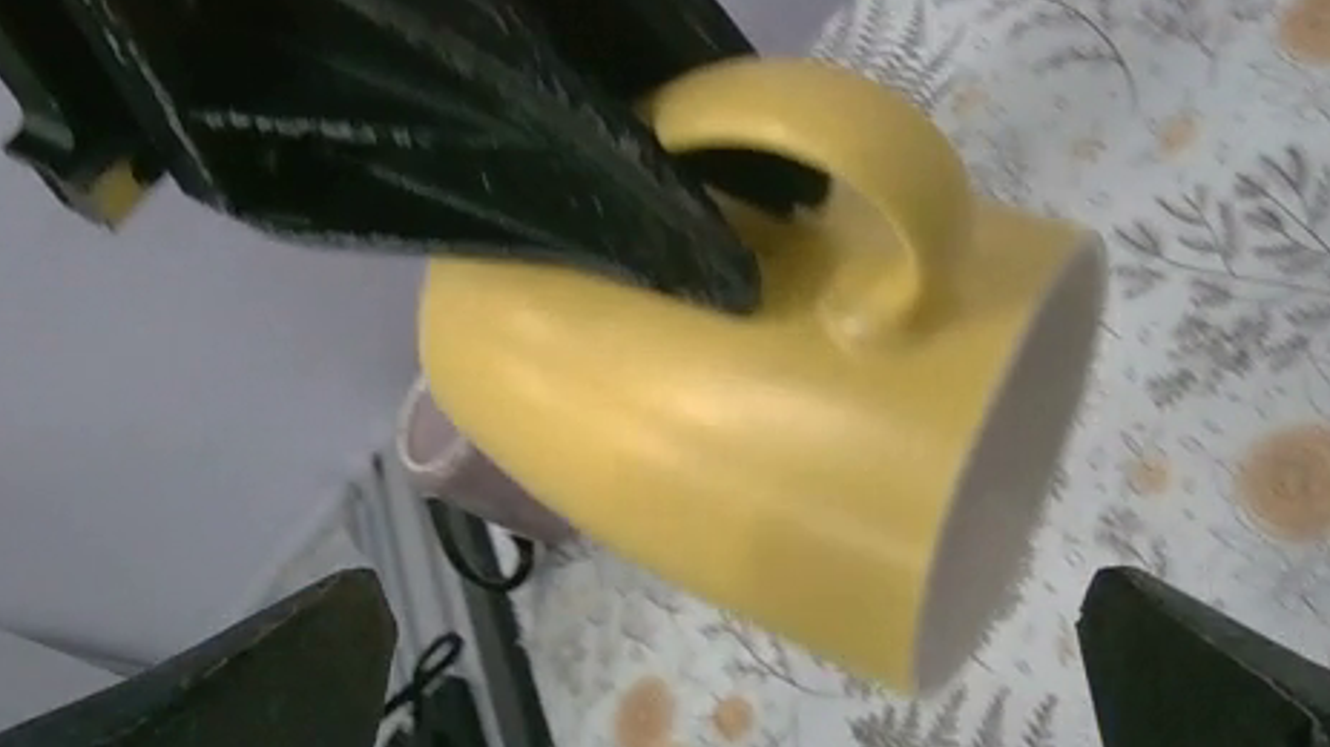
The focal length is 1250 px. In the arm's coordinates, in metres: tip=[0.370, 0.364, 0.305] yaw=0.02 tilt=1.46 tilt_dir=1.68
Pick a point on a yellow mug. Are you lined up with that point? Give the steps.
Yellow mug: at (802, 452)
Going straight down, the gripper lands at: (911, 677)
Gap right in the image ≈ 0.001 m
Gap up in the image ≈ 0.025 m
Image right, in the arm's axes = (cos(yaw), sin(yaw)) = (cos(0.02), sin(0.02)) = (1.000, 0.020)
Image up, in the arm's axes = (-sin(yaw), cos(yaw)) = (-0.020, 1.000)
Move = gap right × image right + gap up × image up = 0.001 × (1.000, 0.020) + 0.025 × (-0.020, 1.000) = (0.001, 0.025) m
Goal = tip + move = (0.370, 0.364) + (0.001, 0.025) = (0.371, 0.389) m
Distance to move = √(0.001² + 0.025²) = 0.025 m
Lined up (within 0.02 m)? 0.025 ≥ 0.02, so no
